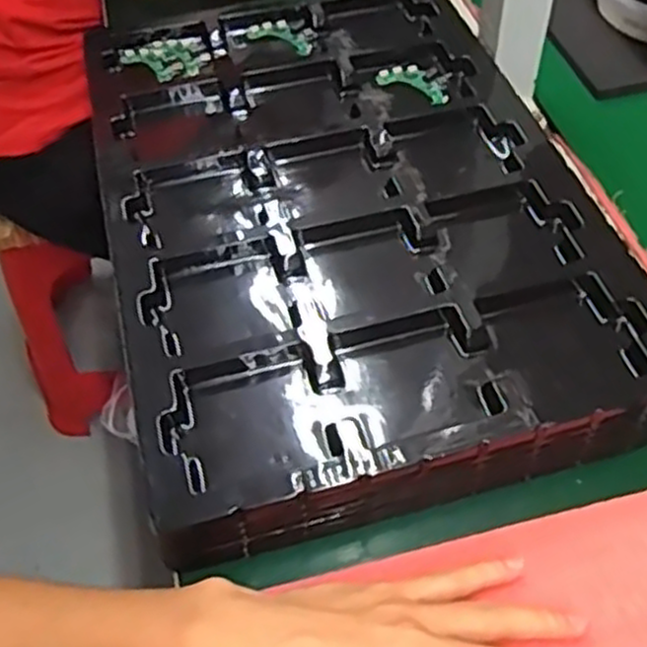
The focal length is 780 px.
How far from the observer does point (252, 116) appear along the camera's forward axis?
2.019ft

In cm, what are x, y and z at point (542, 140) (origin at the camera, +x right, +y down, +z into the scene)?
(17.5, -14.6, 61.5)

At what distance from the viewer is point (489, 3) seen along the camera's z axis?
60.4 cm

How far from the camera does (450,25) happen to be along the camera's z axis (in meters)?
0.636

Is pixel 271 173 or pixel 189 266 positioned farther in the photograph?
pixel 271 173

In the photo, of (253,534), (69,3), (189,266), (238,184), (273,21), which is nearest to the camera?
(253,534)

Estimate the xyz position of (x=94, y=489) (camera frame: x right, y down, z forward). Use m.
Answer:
(-0.419, 0.304, 1.431)

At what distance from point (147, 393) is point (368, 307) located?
0.439 feet

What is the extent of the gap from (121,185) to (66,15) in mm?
378

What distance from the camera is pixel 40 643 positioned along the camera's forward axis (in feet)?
1.194

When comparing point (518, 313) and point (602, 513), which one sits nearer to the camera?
point (602, 513)

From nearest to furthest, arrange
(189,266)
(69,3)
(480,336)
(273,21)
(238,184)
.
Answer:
(480,336) → (189,266) → (238,184) → (273,21) → (69,3)

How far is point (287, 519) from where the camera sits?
0.392 meters

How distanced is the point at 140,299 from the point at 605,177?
0.417 m

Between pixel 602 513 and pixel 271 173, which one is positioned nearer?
pixel 602 513

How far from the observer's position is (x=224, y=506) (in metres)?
0.377

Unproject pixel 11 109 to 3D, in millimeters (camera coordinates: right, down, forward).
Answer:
(-344, -236, 870)

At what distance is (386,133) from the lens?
553 mm

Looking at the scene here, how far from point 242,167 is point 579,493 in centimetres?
31.0

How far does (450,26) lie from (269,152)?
0.676 feet

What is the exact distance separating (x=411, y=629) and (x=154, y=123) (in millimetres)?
426

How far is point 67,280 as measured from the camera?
1.634m

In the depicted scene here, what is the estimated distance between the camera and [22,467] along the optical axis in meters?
1.468
